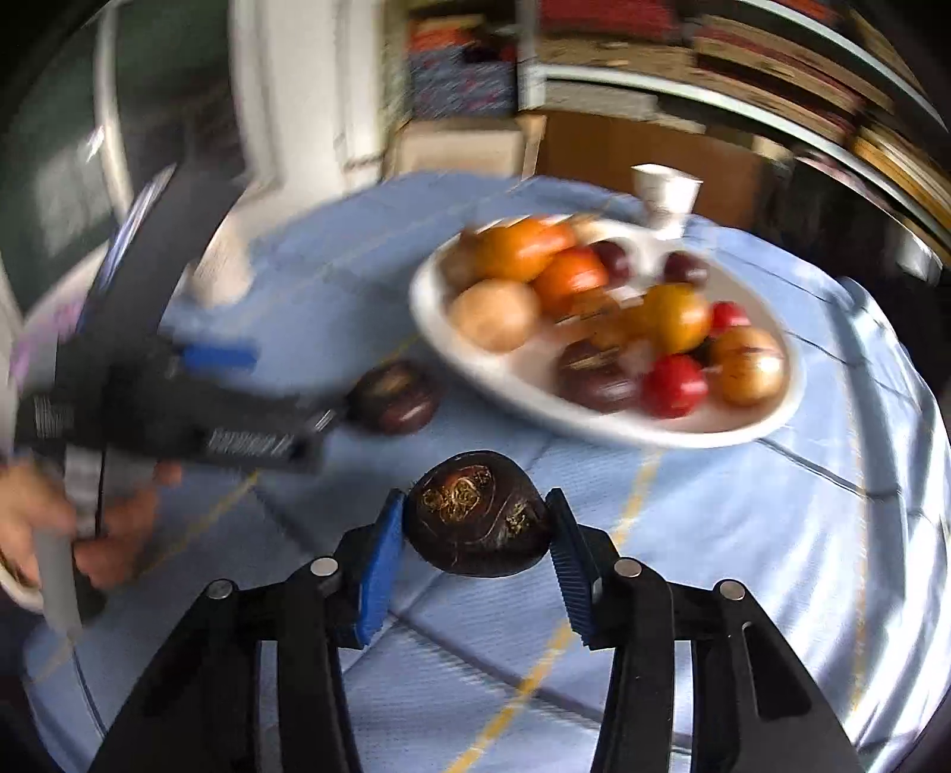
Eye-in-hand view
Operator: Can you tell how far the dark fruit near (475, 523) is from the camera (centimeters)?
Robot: roughly 10.5cm
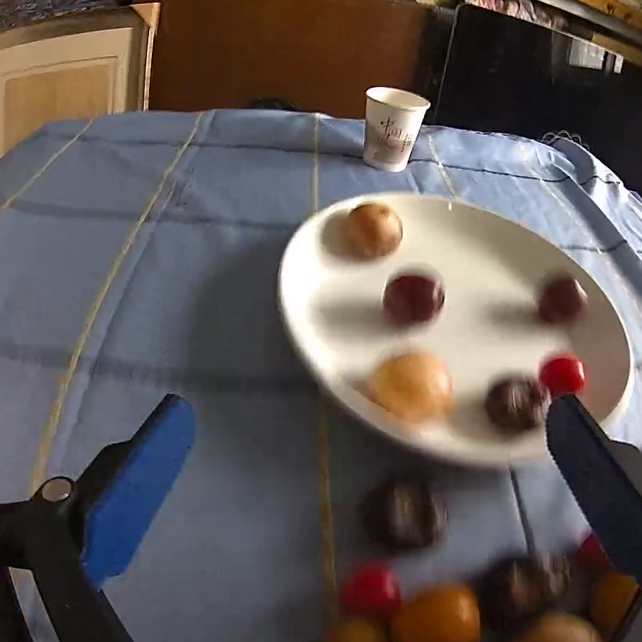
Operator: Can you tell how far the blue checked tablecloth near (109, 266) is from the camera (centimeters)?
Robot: roughly 28.9cm
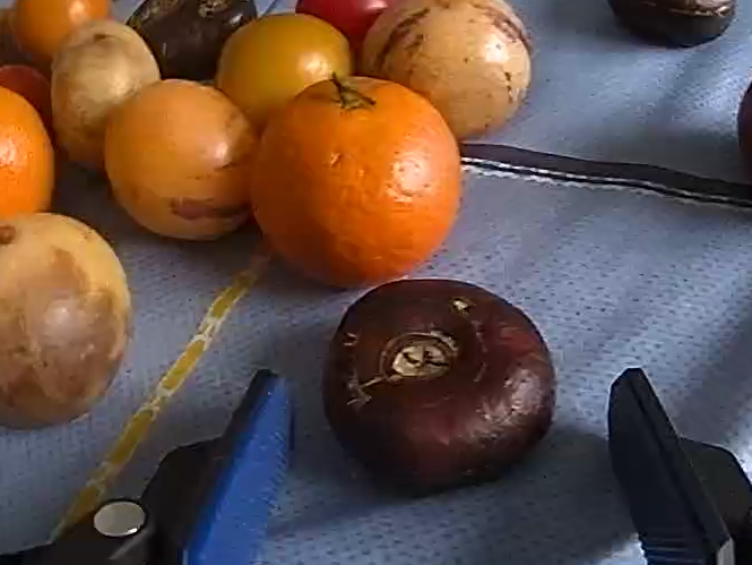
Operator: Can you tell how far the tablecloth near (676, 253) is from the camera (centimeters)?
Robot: roughly 15.6cm
